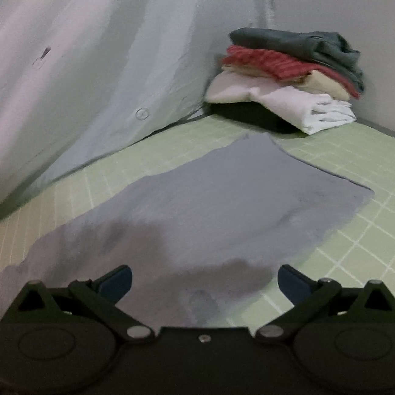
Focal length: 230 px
Prompt: The point at (95, 303) or the grey clothing seen at (232, 197): which one is nearer the camera?
[A] the point at (95, 303)
[B] the grey clothing seen at (232, 197)
Response: [A]

Prompt: Tell me if the point at (125, 75) is beyond 8.4 in from the camera.
[A] Yes
[B] No
Response: [A]

Prompt: Compare the depth of the point at (129, 208) and the green checked bed seen at (384, 219); which is closer to the camera?
[A] the point at (129, 208)
[B] the green checked bed seen at (384, 219)
Response: [B]

Prompt: The point at (247, 388) — depth?
[A] 2.5 in
[B] 0.7 in
[C] 1.3 in
Response: [C]

Prompt: Hey, which is nearer the camera, the point at (155, 290) or the point at (180, 157)?
[A] the point at (180, 157)
[B] the point at (155, 290)
Response: [B]

